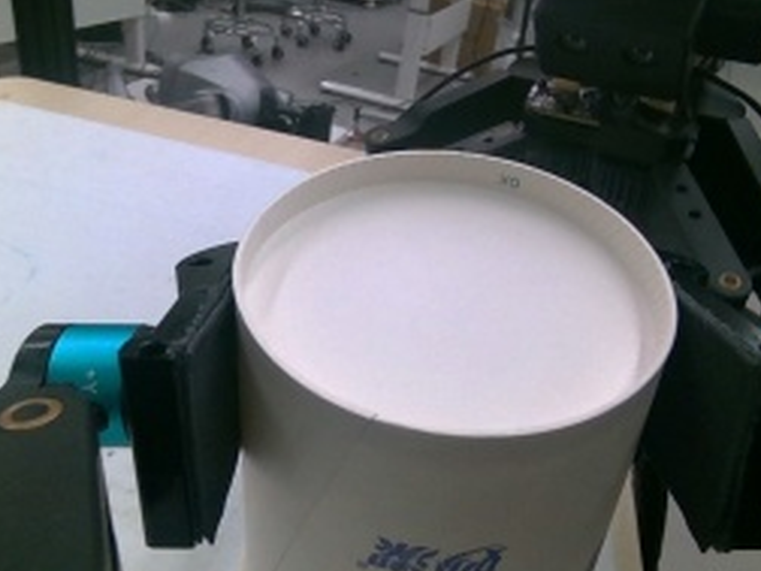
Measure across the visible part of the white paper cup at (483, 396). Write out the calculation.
Actual size ≈ 4.8 cm
Endpoints: (243, 404), (651, 392)
Apparent size = √((651 − 243)² + (404 − 392)²) = 408 px
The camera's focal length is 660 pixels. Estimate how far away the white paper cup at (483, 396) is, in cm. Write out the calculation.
Depth = focal length × actual size / apparent size = 660 × 4.8 / 408 = 7.8 cm
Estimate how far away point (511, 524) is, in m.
0.073
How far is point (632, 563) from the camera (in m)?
0.249
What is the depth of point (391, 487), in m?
0.071
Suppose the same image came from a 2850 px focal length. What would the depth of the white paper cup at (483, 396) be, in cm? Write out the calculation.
Depth = focal length × actual size / apparent size = 2850 × 4.8 / 408 = 33.5 cm
